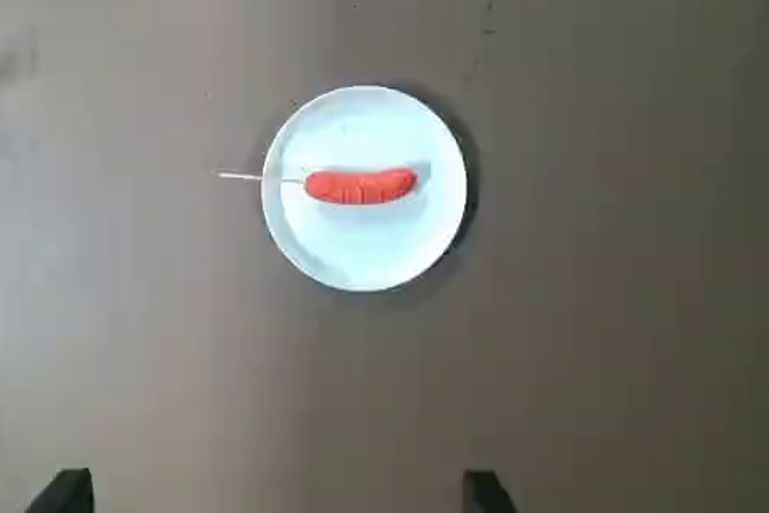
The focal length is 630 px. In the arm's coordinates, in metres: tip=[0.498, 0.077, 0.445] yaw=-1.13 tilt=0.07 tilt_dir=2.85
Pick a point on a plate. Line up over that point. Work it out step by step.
Plate: at (358, 126)
Spot straight below the gripper: (330, 237)
Offset right in the image ≈ 0.025 m
Offset up in the image ≈ 0.102 m
Image right, in the arm's axes = (cos(yaw), sin(yaw)) = (cos(-1.13), sin(-1.13)) = (0.427, -0.904)
Image up, in the arm's axes = (-sin(yaw), cos(yaw)) = (0.904, 0.427)
Move = offset right × image right + offset up × image up = 0.025 × (0.427, -0.904) + 0.102 × (0.904, 0.427) = (0.103, 0.021) m
Goal = tip + move = (0.498, 0.077) + (0.103, 0.021) = (0.601, 0.098) m
Length of the move = √(0.103² + 0.021²) = 0.105 m
Already lined up (within 0.02 m)? 0.105 ≥ 0.02, so no
